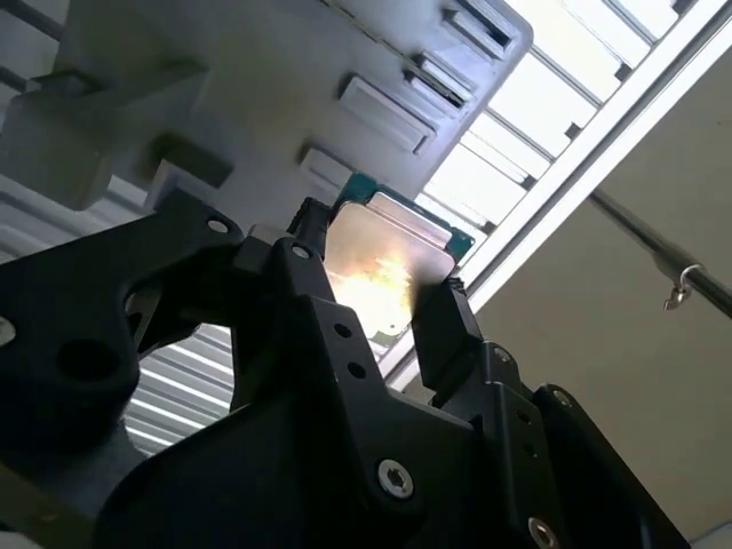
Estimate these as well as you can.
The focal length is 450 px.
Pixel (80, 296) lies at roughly 69 mm from the camera.
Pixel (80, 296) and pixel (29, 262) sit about 10 mm from each other.
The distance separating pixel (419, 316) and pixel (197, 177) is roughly 162 mm.
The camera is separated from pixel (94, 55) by 250 mm.
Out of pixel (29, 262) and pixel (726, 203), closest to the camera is pixel (29, 262).
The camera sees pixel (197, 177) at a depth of 247 mm.
